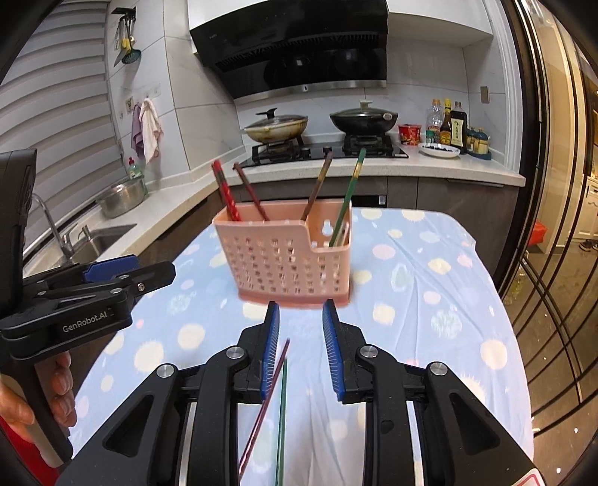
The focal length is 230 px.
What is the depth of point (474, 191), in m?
0.703
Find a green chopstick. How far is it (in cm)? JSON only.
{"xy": [362, 152], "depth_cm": 28.3}
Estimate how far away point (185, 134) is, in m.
0.854
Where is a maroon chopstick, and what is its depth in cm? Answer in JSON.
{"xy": [235, 166], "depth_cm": 32.0}
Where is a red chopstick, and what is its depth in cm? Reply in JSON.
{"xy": [254, 437], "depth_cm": 19.1}
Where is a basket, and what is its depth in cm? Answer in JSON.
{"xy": [281, 260], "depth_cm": 31.2}
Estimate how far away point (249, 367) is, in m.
0.076
